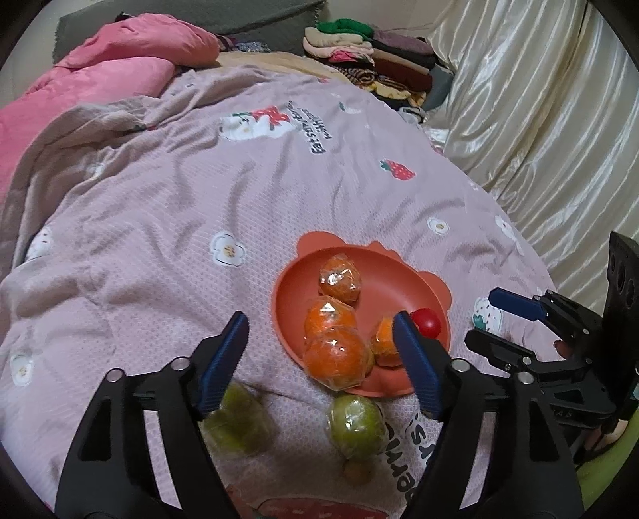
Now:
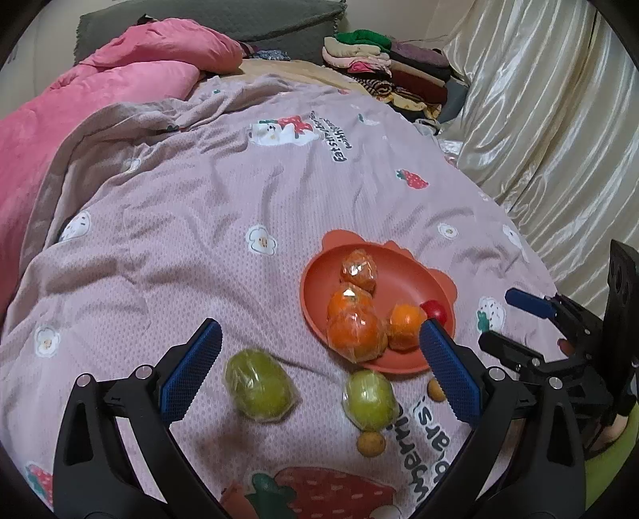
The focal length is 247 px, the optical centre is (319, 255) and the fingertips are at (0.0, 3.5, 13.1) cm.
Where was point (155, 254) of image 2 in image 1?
[113, 272]
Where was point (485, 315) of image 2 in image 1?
[481, 319]
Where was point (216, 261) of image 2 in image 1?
[177, 278]
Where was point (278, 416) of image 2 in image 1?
[252, 452]
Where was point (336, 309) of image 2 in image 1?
[313, 328]
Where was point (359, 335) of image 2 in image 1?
[338, 364]
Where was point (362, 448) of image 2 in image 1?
[350, 477]
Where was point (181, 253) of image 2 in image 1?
[138, 271]
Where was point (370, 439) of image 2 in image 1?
[357, 469]
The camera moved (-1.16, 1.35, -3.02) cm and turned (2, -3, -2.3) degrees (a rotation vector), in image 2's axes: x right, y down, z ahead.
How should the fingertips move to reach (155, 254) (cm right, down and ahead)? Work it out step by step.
Same point in image 1: (113, 272)
Lens distortion: too large to triangulate
Depth by eye ≈ 18.5 cm
Right of the camera ≈ -14.7 cm
Down from the camera ≈ -0.1 cm
Offset = (right, down, depth) − fingertips = (-14.7, -0.1, 18.5) − (0.0, 3.5, 13.1) = (-14.7, -3.6, 5.4) cm
Would closing now pinch that exact spot? no
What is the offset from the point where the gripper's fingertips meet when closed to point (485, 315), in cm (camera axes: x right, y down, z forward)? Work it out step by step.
Same point in image 1: (481, 319)
Lens distortion: significant, but it mostly cancels in the depth
Corrected for the turn = (481, 319) rotated by (-2, 3, 2.3) degrees = (499, 338)
Disparity in y = 338 − 315 = 23 px
Pixels from centre = 338 − 255 = 83 px
Depth = (focal length × move down − pixels from centre × move ahead) ÷ disparity = (247 × 1.35 − 83 × (-3.02)) ÷ 23 = (333.45 − (-250.66)) ÷ 23 = 584.11 ÷ 23 = 25.4 cm
Right of the camera ≈ 21.0 cm
Down from the camera ≈ 7.6 cm
Offset = (right, down, depth) − fingertips = (21.0, 7.6, 25.4) − (0.0, 3.5, 13.1) = (21.0, 4.1, 12.3) cm
Would closing now pinch that exact spot? no
